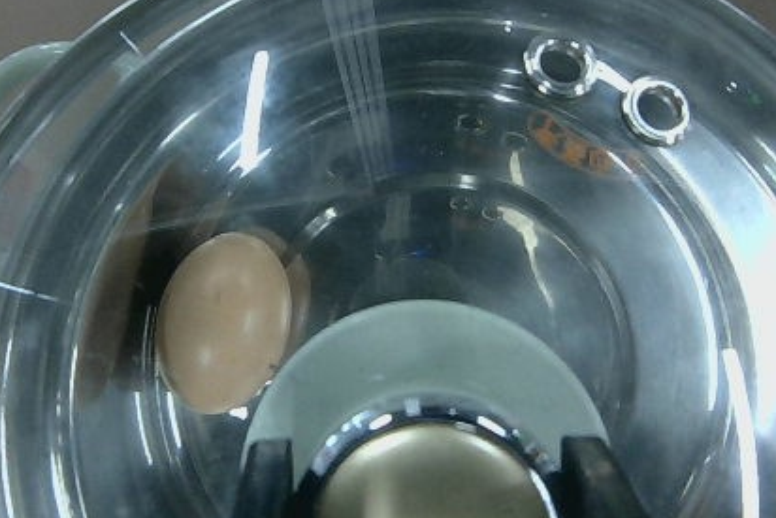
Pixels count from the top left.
- With the camera looking straight north, which compass direction, east or west, leads from the tan egg seen at (228, 304) toward the lid seen at (520, 125)? Format: JSON
- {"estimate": "east"}
- Does hugging the left side of the frame give more or less clearance from the tan egg seen at (228, 304) than hugging the right side? Format: JSON
- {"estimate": "less"}
